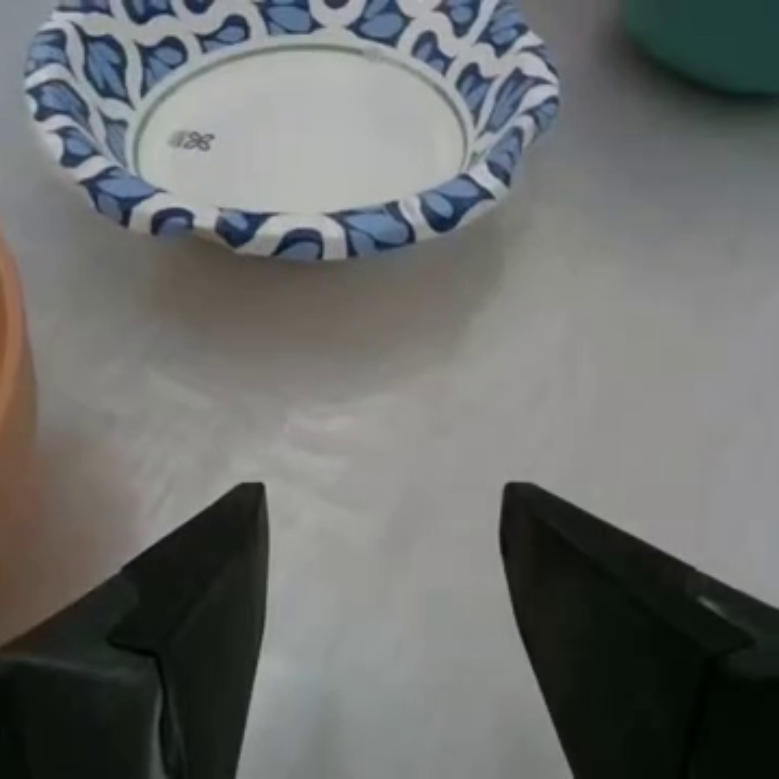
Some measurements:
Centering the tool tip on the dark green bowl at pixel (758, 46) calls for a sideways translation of 160 millimeters right.
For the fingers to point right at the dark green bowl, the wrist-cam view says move up.
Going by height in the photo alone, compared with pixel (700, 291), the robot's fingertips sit lower.
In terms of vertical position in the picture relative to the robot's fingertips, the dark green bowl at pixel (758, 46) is further up.
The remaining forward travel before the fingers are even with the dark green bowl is 205 millimeters.
